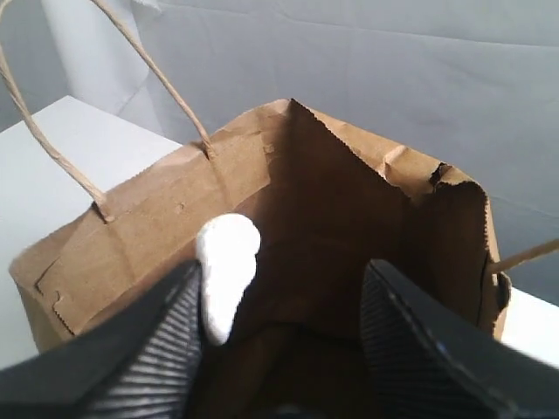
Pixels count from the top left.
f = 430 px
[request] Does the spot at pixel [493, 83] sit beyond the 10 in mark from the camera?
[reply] Yes.
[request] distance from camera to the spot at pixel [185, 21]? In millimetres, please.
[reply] 767 mm.
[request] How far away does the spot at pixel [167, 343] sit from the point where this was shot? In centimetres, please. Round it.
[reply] 9 cm.
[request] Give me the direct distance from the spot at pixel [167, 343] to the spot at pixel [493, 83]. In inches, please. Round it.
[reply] 23 in.
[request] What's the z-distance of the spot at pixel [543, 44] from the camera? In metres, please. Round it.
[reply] 0.51 m.
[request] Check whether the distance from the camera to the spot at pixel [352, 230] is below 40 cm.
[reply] Yes.
